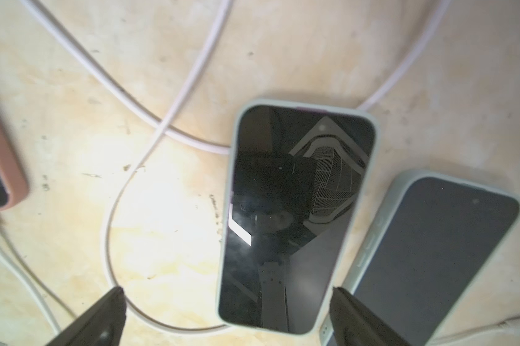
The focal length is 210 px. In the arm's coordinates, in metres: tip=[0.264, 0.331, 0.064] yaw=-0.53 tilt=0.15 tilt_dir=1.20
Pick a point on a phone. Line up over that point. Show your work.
Phone: at (303, 150)
Spot straight below the gripper: (239, 234)
Offset right in the picture: about 0.035 m
Offset up in the picture: about 0.052 m
Picture right, in the arm's axes = (cos(yaw), sin(yaw)) = (cos(-0.53), sin(-0.53)) = (0.863, -0.506)
Picture up, in the arm's axes = (-sin(yaw), cos(yaw)) = (0.506, 0.863)
Move = offset right * picture right + offset up * picture up = 0.035 * (0.863, -0.506) + 0.052 * (0.506, 0.863) = (0.057, 0.027) m
New position = tip + move = (0.264, 0.331) + (0.057, 0.027) = (0.321, 0.358) m
Distance to move = sqrt(0.057^2 + 0.027^2) = 0.063 m
Lined up to begin with (within 0.02 m)? 0.063 >= 0.02, so no
